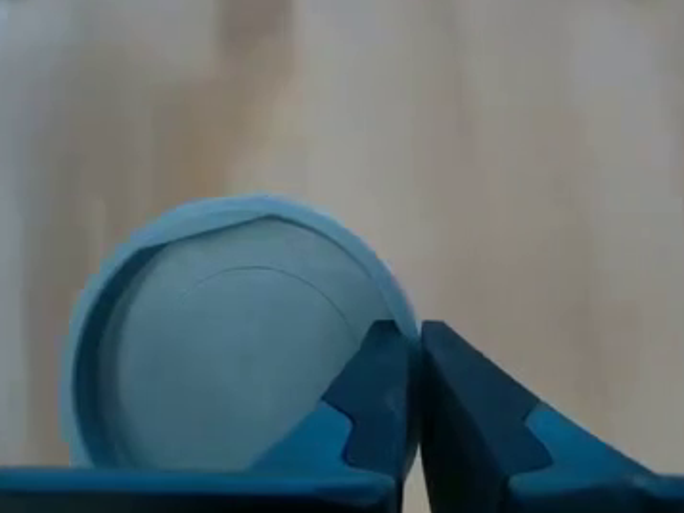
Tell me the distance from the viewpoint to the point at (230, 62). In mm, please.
The camera sees the point at (230, 62) at a depth of 362 mm.
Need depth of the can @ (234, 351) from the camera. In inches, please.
The distance from the camera to the can @ (234, 351) is 4.7 in.
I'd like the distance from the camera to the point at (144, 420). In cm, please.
Looking through the camera, the point at (144, 420) is about 12.3 cm away.
